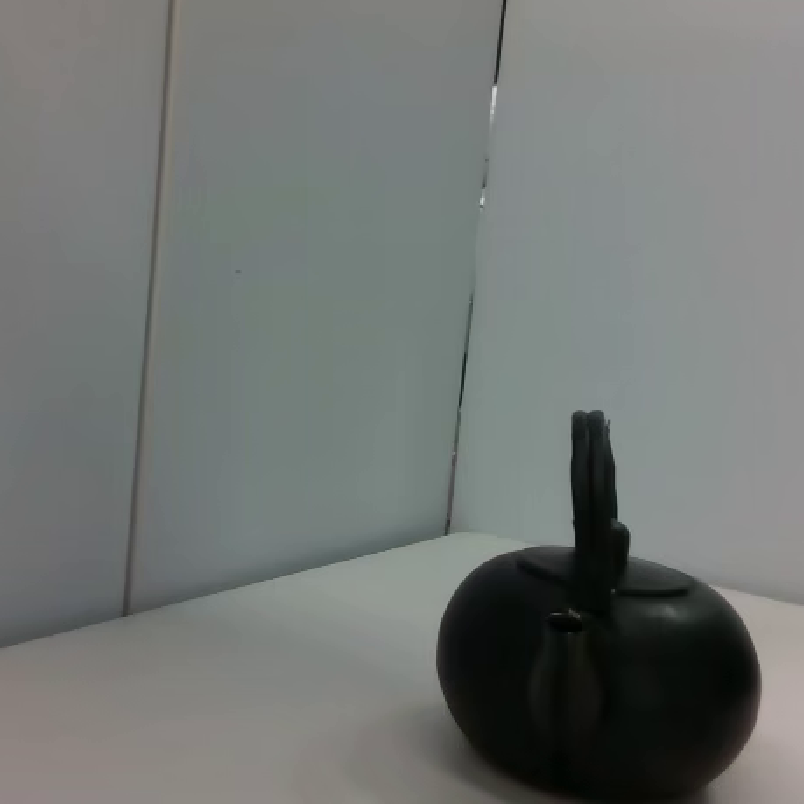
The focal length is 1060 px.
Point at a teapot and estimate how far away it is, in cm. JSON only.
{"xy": [601, 692], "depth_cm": 39.7}
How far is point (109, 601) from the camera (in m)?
0.62
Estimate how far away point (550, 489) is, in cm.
90.1
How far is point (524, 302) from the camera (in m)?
0.91
